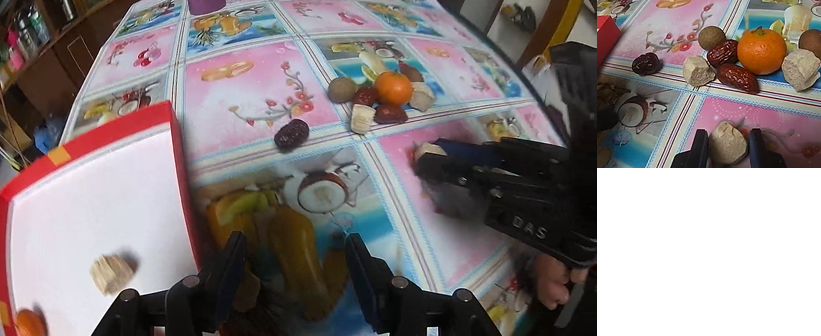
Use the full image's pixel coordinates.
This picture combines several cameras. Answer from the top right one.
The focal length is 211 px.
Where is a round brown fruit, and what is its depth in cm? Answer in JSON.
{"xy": [711, 38], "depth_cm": 16.7}
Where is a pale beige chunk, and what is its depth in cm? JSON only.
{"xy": [729, 142], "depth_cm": 11.7}
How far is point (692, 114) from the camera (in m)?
0.150
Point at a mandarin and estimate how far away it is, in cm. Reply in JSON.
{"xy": [761, 51], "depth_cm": 13.7}
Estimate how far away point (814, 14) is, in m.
0.181
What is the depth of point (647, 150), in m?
0.140
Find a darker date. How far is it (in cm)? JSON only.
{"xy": [646, 63], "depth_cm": 17.4}
